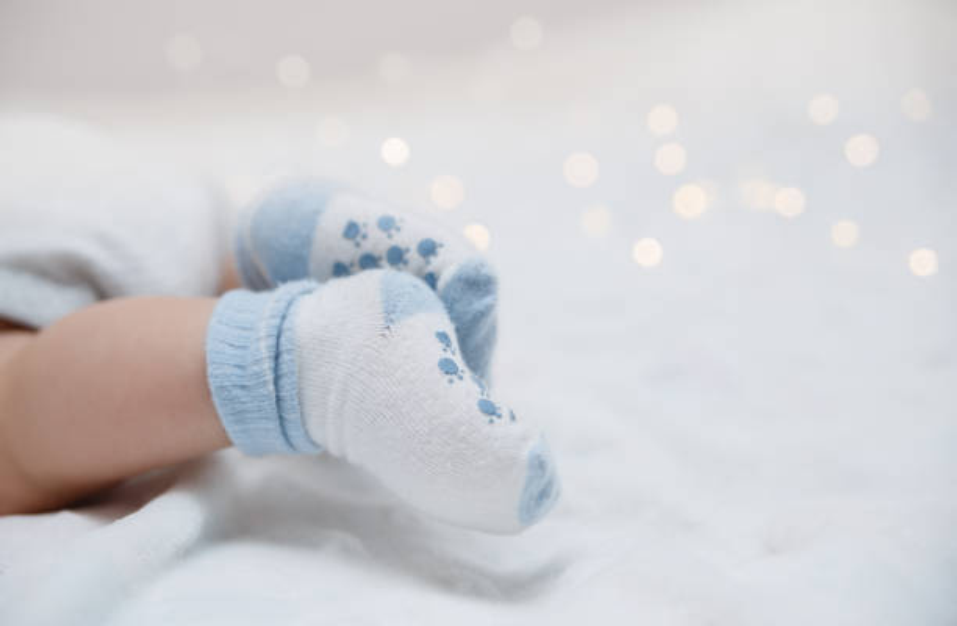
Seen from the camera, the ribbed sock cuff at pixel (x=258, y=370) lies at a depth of 34.9 cm.
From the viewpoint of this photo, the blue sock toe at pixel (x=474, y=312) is 37.5 cm away.
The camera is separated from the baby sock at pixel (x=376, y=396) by 34.5 cm.
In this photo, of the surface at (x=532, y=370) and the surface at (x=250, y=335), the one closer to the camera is the surface at (x=250, y=335).
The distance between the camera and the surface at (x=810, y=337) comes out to 47.2 cm.
